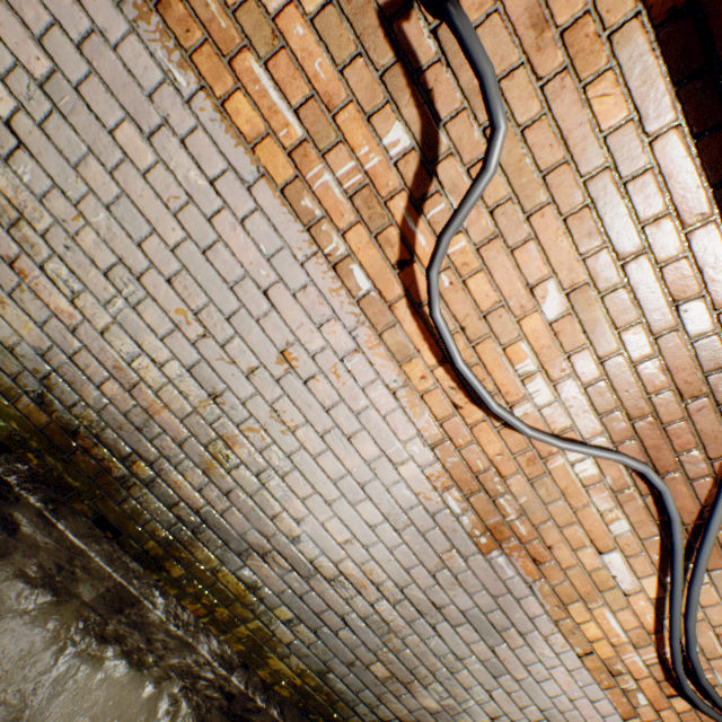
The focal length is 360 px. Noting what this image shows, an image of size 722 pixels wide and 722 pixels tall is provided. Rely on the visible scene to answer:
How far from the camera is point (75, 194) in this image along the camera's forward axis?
129 cm

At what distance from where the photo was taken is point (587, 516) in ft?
5.40

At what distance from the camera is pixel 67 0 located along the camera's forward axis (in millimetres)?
1110

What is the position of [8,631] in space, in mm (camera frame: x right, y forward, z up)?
(-1488, 1523, -1140)

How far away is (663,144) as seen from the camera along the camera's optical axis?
42.3 inches

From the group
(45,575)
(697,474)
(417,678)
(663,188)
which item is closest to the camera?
(663,188)

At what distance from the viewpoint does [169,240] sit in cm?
133

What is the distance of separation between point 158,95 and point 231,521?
1.73 meters

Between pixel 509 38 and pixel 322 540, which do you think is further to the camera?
pixel 322 540

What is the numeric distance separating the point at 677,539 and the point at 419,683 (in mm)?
1567

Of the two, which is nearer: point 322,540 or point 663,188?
point 663,188

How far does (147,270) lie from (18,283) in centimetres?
52

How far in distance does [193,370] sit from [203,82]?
3.32ft

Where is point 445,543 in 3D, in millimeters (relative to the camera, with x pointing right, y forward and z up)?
(405, 1739, -878)

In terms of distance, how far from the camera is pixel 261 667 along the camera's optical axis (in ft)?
6.70

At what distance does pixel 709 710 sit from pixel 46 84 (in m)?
4.02

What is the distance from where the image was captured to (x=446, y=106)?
1.14m

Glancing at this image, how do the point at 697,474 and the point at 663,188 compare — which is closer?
the point at 663,188

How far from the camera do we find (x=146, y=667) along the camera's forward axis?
1813 millimetres

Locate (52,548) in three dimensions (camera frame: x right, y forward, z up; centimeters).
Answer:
(-142, 166, -87)

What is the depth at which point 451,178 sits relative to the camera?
1212mm

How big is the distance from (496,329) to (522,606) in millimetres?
1488

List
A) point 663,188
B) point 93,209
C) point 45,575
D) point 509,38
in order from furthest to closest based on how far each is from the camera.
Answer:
point 45,575 → point 93,209 → point 663,188 → point 509,38
